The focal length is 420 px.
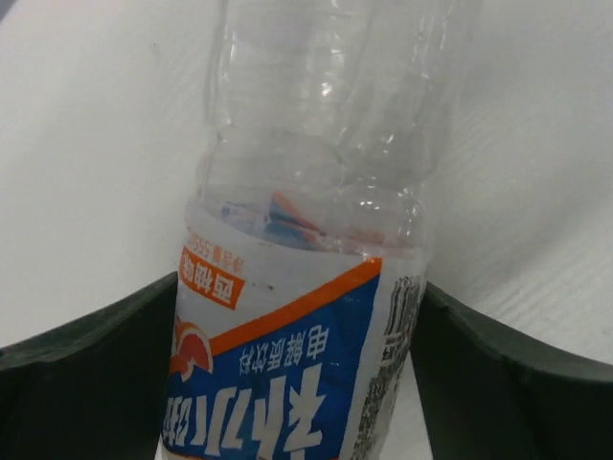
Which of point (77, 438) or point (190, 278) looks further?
point (190, 278)

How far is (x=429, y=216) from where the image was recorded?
0.142m

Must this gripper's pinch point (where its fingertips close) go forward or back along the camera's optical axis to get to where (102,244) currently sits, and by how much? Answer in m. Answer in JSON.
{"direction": "forward", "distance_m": 0.020}

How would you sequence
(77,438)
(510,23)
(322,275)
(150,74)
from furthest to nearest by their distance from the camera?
(150,74), (510,23), (322,275), (77,438)

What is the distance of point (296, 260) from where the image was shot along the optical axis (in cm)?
8.8

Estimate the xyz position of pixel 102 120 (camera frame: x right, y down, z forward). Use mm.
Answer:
(-79, -42, 160)

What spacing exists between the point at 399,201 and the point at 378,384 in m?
0.062

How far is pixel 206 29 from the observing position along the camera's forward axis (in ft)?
0.481

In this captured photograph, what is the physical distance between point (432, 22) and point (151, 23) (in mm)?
98

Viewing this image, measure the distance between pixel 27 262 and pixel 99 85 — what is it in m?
0.083

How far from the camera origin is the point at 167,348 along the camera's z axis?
0.313 ft

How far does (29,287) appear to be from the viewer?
0.181 m

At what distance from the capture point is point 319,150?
133 millimetres

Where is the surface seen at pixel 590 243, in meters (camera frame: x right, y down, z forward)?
(0.093, 0.005, 0.133)

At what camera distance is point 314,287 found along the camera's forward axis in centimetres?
8.8

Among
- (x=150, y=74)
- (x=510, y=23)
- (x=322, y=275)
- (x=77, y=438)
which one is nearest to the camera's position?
(x=77, y=438)

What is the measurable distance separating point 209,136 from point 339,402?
0.345ft

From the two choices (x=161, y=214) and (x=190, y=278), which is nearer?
(x=190, y=278)

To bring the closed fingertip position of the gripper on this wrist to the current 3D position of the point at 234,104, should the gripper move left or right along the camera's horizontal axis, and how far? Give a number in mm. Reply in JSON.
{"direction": "left", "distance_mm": 21}

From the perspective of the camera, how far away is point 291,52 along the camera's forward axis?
5.25 inches

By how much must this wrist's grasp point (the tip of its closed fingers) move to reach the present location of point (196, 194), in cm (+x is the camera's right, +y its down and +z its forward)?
(-3.7, -3.2, 0.5)

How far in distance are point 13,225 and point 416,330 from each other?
17.3 centimetres

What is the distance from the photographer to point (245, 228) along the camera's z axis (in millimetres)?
91

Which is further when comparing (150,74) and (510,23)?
(150,74)

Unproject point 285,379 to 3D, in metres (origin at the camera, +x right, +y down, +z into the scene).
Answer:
(-0.004, 0.032, 0.088)

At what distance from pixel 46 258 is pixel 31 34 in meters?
0.089

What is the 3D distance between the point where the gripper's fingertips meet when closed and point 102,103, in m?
0.101
